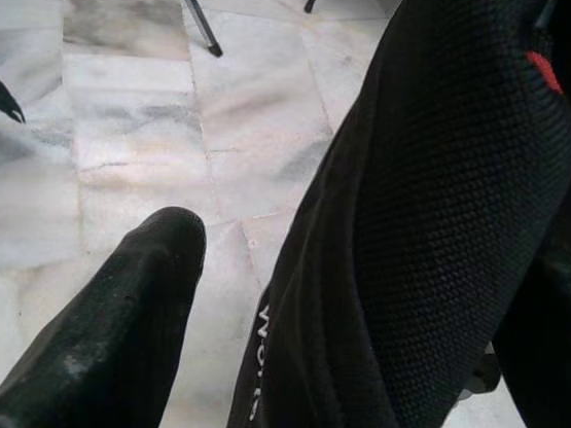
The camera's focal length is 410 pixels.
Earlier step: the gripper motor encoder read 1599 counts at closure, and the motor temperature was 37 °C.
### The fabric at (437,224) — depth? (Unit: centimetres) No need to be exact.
6 cm.

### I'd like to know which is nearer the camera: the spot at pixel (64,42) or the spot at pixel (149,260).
The spot at pixel (149,260) is in front.

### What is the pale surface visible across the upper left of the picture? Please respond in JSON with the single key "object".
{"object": "tiled floor"}

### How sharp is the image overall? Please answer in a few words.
Slightly soft and grainy.

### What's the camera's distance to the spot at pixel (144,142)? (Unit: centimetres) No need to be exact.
Roughly 92 cm.

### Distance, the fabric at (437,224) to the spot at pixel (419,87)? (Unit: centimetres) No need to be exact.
~2 cm

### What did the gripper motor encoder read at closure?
The gripper motor encoder read 1599 counts at closure.

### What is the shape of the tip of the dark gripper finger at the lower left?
The tip of the finger is rounded.

